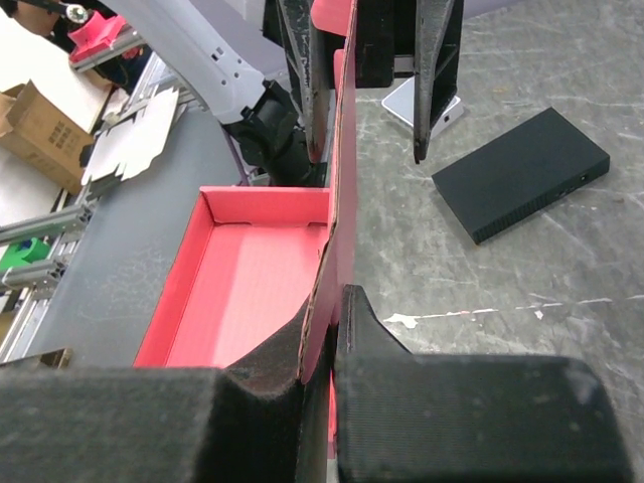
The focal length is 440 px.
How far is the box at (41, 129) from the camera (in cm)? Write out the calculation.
True size ≈ 34.4 cm
Edge pixels: (24, 160), (55, 107)
Apparent size = √((55 − 24)² + (160 − 107)²) = 61 px
Distance = focal length × true size ÷ apparent size = 440 × 34.4 ÷ 61 = 248.1 cm
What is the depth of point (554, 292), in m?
0.414
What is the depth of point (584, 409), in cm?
3.2
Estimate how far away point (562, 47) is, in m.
0.581
